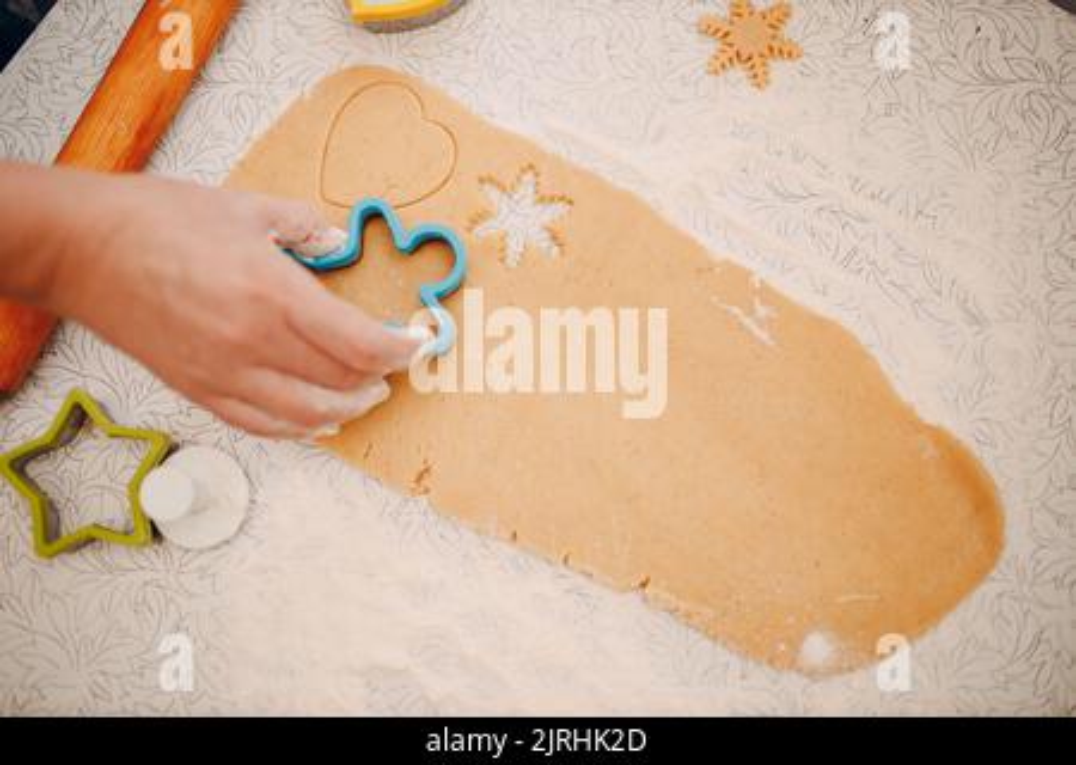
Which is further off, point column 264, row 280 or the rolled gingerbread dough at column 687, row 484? The rolled gingerbread dough at column 687, row 484.
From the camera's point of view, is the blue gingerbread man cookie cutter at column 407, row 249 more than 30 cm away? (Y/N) Y.
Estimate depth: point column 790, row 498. 48.0 cm.
